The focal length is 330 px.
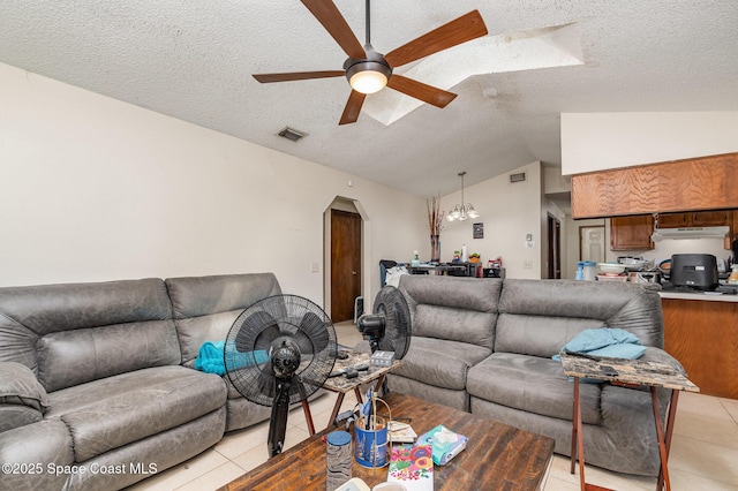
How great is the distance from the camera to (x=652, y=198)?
10.7ft

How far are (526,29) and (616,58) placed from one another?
685 millimetres

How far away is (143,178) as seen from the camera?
8.91 feet

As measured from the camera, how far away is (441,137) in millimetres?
4125

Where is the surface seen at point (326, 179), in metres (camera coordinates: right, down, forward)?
(-0.57, -0.90, 4.40)

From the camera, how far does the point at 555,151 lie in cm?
494

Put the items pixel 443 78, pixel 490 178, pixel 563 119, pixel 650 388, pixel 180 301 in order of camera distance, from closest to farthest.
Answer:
1. pixel 650 388
2. pixel 180 301
3. pixel 443 78
4. pixel 563 119
5. pixel 490 178

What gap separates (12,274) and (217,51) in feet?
6.56

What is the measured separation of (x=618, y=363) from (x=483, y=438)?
2.80 ft

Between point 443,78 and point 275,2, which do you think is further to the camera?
point 443,78

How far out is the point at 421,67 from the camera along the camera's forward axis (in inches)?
121

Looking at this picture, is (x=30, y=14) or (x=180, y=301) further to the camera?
(x=180, y=301)

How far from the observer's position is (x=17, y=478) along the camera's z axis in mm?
1295

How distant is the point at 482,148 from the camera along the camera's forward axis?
4.67 metres

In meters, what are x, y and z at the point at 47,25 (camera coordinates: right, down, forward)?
(-1.86, -1.27, 1.88)

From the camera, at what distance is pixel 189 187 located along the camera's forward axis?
3.01 meters

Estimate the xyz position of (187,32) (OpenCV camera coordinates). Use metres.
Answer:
(-1.15, -1.35, 2.06)

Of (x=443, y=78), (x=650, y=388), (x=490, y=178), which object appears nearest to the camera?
(x=650, y=388)

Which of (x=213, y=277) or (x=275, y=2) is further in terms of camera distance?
(x=213, y=277)

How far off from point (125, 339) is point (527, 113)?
4.27 m

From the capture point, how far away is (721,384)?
2791 mm

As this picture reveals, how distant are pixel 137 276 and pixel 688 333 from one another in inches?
190

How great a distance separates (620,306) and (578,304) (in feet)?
0.82
